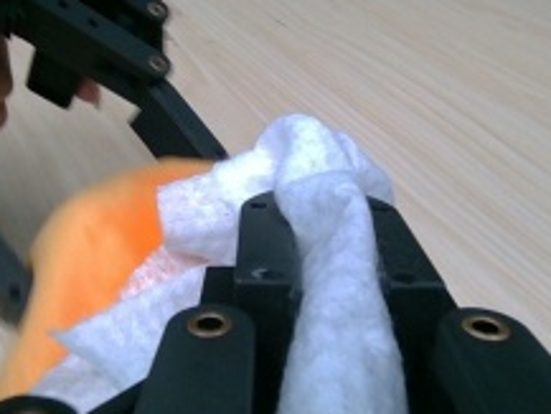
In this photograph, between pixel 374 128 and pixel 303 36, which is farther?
pixel 303 36

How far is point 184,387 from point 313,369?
0.02 meters

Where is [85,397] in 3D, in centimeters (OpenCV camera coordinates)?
(-3.4, 3.4, 9.8)

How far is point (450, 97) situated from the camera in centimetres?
35.8

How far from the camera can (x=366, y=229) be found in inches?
3.53

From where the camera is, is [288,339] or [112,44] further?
[112,44]

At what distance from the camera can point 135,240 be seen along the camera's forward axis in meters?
0.12

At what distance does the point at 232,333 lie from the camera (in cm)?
6.8

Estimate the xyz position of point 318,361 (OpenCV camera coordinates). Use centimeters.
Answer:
(0.5, 1.9, 6.9)

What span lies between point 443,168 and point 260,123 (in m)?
0.11

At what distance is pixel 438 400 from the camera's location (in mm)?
68

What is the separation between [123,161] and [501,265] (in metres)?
0.20

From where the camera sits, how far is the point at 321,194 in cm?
9.7

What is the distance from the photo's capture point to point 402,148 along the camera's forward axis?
32.1 centimetres

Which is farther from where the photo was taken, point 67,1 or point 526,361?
point 67,1

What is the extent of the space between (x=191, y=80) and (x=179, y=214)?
266mm

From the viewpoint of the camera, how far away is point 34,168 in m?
0.30

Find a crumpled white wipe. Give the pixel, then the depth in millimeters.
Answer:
[318, 273], 82 millimeters
